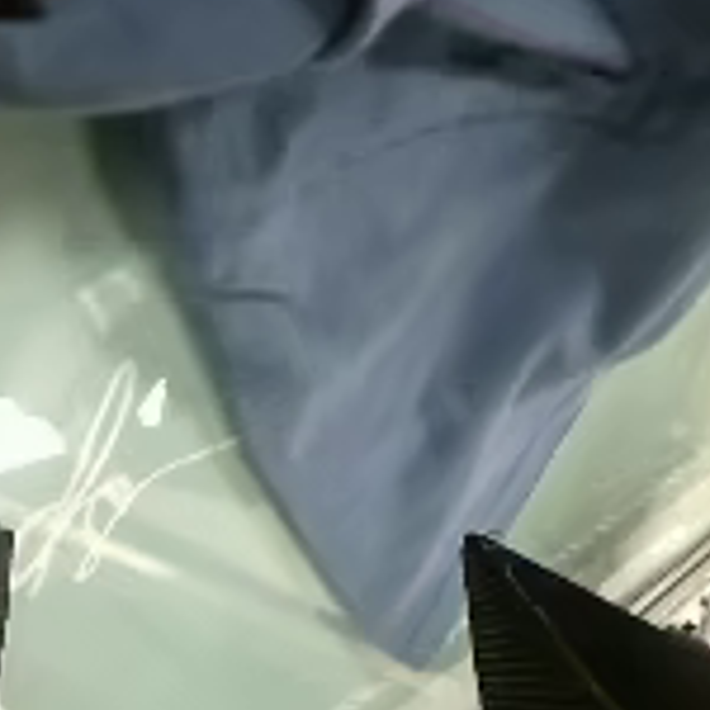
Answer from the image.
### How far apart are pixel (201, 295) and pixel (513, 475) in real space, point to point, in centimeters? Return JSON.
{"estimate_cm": 18.5}

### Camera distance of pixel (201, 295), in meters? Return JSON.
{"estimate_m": 0.221}

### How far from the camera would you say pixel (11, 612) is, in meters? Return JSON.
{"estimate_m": 0.209}

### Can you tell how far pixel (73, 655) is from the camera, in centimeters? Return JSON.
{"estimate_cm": 22.9}

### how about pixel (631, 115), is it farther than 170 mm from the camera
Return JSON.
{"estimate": true}

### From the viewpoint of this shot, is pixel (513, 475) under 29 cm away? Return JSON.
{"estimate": false}

